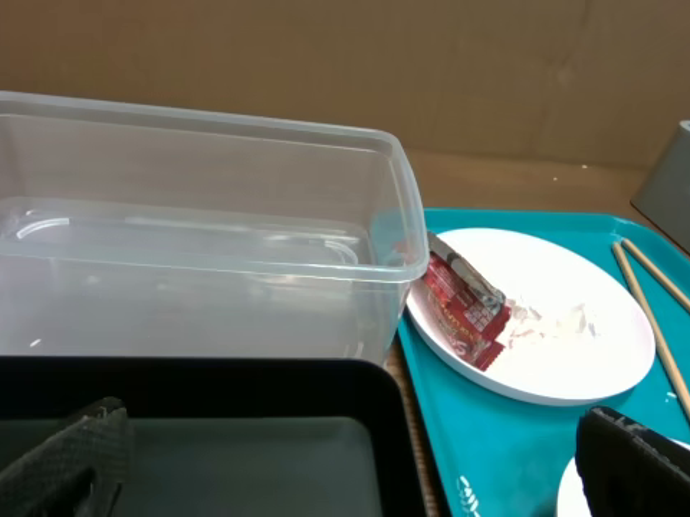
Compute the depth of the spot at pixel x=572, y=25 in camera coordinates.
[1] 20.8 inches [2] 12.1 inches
1
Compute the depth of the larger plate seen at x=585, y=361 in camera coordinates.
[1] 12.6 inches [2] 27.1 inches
1
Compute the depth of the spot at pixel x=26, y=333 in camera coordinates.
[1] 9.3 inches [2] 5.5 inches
1
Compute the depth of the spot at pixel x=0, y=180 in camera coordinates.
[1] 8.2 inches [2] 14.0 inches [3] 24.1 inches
2
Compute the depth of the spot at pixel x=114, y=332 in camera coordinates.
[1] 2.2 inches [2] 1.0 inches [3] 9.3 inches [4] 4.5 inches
3
